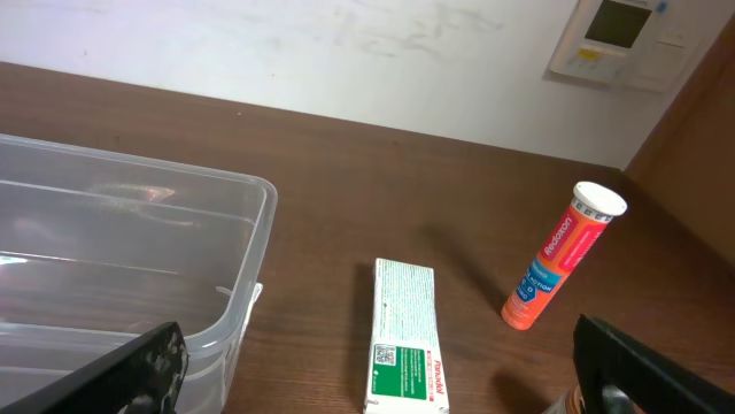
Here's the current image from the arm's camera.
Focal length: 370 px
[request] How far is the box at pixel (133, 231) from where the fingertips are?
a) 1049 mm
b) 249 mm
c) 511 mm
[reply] b) 249 mm
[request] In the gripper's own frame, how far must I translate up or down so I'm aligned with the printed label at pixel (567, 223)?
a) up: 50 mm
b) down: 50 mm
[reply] b) down: 50 mm
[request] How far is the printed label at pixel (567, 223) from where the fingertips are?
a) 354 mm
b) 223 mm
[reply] b) 223 mm
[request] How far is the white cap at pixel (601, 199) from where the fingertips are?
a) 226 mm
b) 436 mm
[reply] a) 226 mm
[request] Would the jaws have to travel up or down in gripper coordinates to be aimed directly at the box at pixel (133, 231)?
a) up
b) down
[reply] b) down
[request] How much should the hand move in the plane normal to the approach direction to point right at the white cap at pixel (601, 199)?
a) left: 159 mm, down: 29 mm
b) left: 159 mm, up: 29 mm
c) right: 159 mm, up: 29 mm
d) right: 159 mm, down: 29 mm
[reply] d) right: 159 mm, down: 29 mm
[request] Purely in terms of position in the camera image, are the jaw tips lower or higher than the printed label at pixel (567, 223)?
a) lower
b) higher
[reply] a) lower
